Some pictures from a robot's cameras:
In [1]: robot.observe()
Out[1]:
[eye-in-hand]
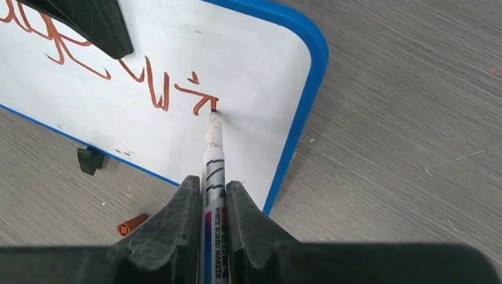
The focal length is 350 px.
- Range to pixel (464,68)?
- 29.6 centimeters
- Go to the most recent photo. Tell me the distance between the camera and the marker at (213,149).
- 15.8 centimeters
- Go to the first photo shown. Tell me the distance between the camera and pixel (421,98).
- 30.1 centimeters
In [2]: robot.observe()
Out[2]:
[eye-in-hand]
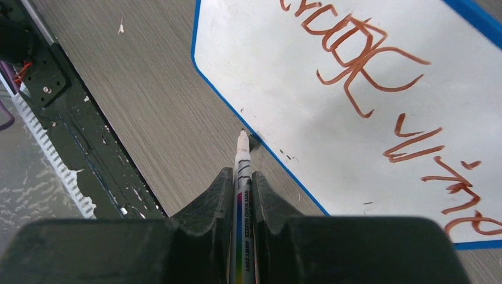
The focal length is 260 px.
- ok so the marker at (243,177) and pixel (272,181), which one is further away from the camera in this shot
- Pixel (272,181)
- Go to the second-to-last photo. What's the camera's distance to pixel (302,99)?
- 15.8 centimeters
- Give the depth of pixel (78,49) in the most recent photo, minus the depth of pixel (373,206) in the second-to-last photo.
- 7.4 centimeters
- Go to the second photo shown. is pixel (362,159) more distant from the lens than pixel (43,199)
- No
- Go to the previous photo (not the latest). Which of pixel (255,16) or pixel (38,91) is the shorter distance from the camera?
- Pixel (255,16)
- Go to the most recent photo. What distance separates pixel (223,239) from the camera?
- 8.5 centimeters
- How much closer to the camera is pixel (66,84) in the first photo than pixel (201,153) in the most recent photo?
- 11.4 centimeters
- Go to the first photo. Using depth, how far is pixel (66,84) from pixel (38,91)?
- 4.7 centimeters
